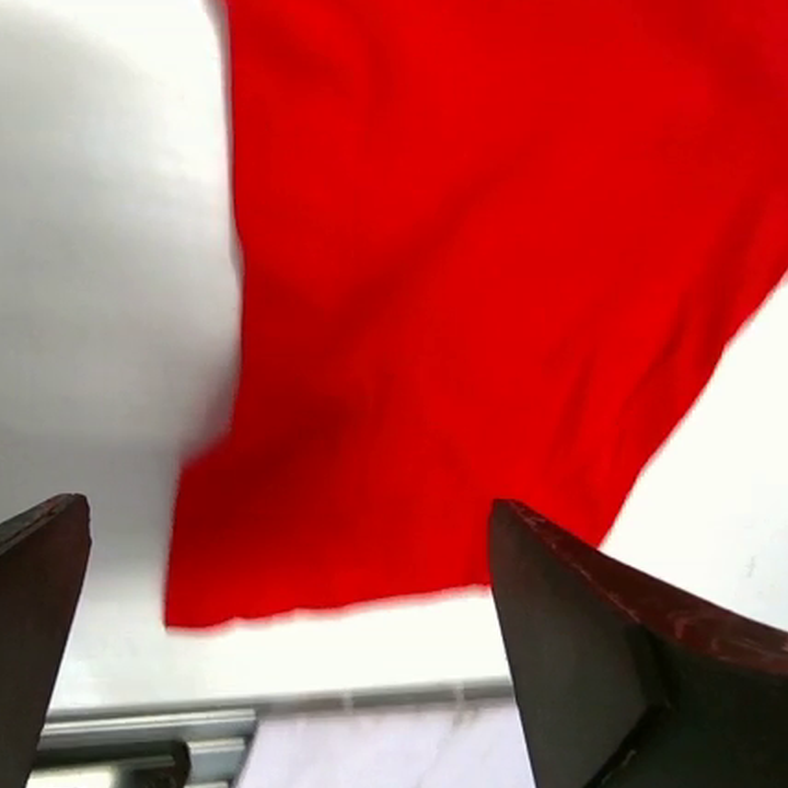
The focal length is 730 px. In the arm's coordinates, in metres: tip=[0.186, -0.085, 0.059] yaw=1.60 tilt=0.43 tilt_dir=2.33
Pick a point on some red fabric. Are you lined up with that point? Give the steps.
Red fabric: pixel (521, 199)
Going straight down, the gripper lands at: (226, 390)
Gap right in the image ≈ 0.080 m
Gap up in the image ≈ 0.044 m
Image right, in the arm's axes = (cos(yaw), sin(yaw)) = (cos(1.60), sin(1.60)) = (-0.029, 1.000)
Image up, in the arm's axes = (-sin(yaw), cos(yaw)) = (-1.000, -0.029)
Move = gap right × image right + gap up × image up = 0.080 × (-0.029, 1.000) + 0.044 × (-1.000, -0.029) = (-0.046, 0.079) m
New position = tip + move = (0.186, -0.085) + (-0.046, 0.079) = (0.140, -0.006) m
Distance to move = √((-0.046)² + 0.079²) = 0.091 m
Lined up (within 0.02 m)? 0.091 ≥ 0.02, so no
